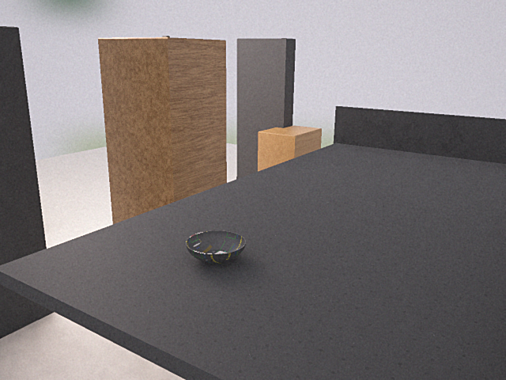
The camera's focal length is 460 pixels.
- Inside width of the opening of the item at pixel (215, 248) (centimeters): 11.9
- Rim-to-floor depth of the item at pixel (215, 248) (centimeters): 3.3
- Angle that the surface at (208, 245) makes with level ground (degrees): 37
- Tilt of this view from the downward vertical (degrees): 73
